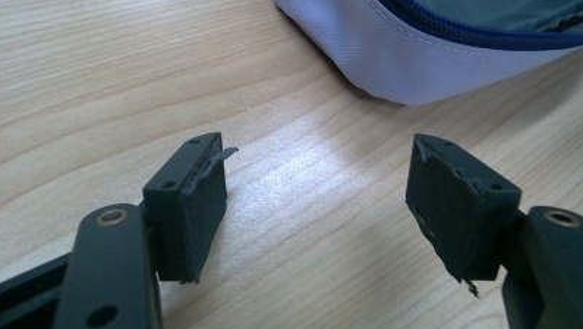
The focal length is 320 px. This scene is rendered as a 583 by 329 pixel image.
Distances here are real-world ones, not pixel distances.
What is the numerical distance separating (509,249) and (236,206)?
0.078 meters

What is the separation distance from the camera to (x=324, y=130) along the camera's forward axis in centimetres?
13.0

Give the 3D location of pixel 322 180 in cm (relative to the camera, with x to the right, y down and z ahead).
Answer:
(1.2, 0.6, 12.0)

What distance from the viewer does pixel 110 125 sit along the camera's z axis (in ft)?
0.376

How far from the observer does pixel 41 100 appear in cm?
11.4

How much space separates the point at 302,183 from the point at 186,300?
0.176 ft

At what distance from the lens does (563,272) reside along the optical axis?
2.08 inches

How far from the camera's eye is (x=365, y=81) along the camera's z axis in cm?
13.0

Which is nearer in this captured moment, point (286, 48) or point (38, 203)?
point (38, 203)

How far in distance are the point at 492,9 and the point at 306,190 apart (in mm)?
161

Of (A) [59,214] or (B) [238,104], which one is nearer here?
(A) [59,214]

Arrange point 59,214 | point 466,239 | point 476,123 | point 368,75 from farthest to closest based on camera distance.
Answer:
point 476,123, point 368,75, point 59,214, point 466,239

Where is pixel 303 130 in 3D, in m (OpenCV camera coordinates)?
(0.005, -0.014, 0.128)

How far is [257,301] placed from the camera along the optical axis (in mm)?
98

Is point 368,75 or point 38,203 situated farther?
point 368,75

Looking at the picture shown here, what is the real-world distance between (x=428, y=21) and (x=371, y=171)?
5.6 cm

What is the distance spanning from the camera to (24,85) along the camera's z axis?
11.5 centimetres

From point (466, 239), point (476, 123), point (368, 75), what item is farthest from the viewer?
point (476, 123)

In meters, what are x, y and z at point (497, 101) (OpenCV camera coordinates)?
(0.103, -0.032, 0.156)

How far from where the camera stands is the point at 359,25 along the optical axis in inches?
4.71

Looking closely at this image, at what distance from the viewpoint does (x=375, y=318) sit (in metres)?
0.101

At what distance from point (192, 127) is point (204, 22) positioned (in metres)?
0.057
